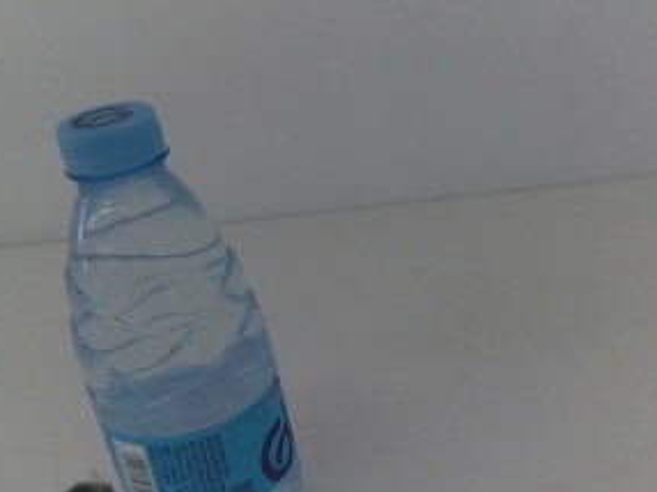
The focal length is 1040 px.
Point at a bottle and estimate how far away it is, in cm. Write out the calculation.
Position in the image: (173, 369)
Opposite edges: (79, 356), (261, 307)
Size in pixels = sqrt((261 - 79)^2 + (356 - 307)^2) = 188 px
True size: about 6.3 cm
Depth = focal length * true size / size in pixels = 1040 * 6.3 / 188 = 34.9 cm
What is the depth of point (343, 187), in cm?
65.0
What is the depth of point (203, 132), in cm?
63.6
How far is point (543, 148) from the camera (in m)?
0.628
